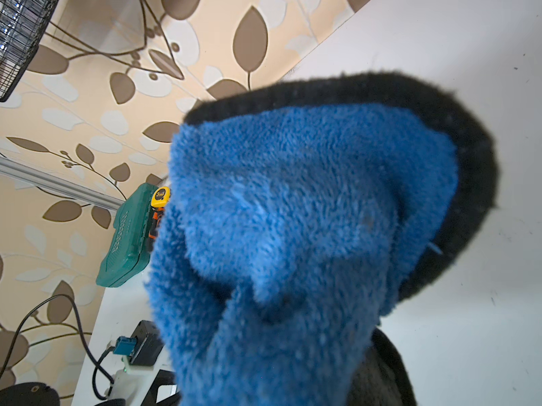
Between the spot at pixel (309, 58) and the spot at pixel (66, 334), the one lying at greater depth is the spot at pixel (66, 334).
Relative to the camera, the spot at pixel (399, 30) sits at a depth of 32.8 cm.
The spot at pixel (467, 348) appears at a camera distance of 17.2 cm.
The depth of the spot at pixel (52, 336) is 67.5 cm.
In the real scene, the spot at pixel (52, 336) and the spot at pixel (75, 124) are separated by 55.8 cm, point to point.
